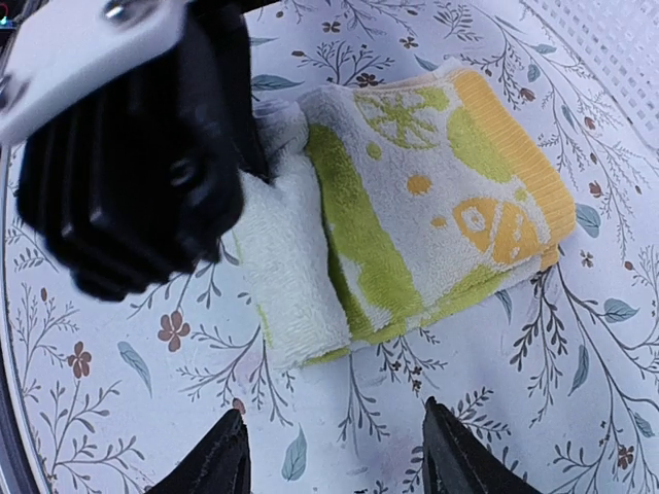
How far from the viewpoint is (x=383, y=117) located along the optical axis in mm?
169

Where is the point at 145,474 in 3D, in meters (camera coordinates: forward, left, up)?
(0.133, 0.093, -0.116)

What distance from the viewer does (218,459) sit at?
0.069m

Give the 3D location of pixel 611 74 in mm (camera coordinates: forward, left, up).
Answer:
(185, -212, 128)

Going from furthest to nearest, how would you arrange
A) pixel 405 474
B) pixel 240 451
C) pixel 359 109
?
pixel 359 109 > pixel 405 474 > pixel 240 451

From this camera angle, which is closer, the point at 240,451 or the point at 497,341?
the point at 240,451

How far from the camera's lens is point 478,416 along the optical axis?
0.465 ft

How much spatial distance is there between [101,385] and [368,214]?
0.160 m

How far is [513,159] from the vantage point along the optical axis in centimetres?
15.2

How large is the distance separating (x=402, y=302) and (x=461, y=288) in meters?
0.027

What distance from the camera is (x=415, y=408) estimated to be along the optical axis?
0.144m

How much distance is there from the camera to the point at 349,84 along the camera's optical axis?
195 mm

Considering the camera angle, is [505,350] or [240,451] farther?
[505,350]

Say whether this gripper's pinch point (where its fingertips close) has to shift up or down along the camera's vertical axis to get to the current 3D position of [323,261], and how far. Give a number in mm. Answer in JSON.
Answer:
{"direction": "up", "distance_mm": 45}

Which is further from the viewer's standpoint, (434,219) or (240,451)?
(434,219)

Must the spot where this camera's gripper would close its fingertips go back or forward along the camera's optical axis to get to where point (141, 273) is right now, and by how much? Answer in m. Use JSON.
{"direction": "back", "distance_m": 0.049}

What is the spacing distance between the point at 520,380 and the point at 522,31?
256 mm

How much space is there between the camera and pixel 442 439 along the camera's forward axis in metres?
0.076

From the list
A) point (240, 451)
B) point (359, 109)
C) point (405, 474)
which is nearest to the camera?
point (240, 451)

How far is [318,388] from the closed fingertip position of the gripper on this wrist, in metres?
0.056

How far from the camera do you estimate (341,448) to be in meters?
0.139

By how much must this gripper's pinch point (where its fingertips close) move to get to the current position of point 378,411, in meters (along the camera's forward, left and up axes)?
(0.051, -0.020, -0.022)

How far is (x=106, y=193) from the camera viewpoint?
0.030 metres

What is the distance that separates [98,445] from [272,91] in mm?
224

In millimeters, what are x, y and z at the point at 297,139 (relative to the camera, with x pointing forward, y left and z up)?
(162, 16, 50)

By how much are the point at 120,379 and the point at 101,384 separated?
0.014m

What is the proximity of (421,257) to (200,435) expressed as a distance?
130 millimetres
